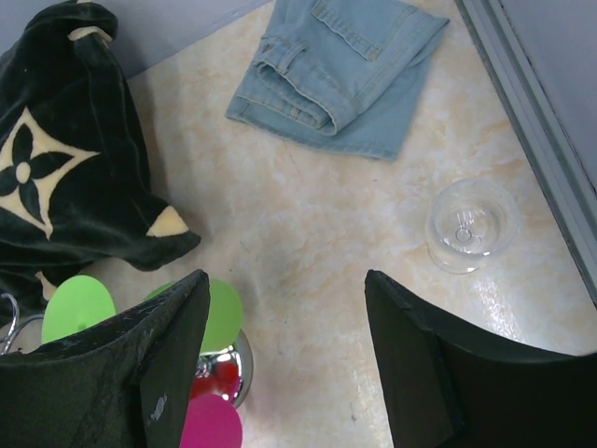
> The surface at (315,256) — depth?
It's about 48.5 cm away.
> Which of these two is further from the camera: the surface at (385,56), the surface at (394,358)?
The more distant is the surface at (385,56).
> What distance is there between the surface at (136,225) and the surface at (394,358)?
I get 39.3 cm.
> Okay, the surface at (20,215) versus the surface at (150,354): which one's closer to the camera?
The nearer one is the surface at (150,354).
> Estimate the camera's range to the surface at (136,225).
Close to 43.2 cm.
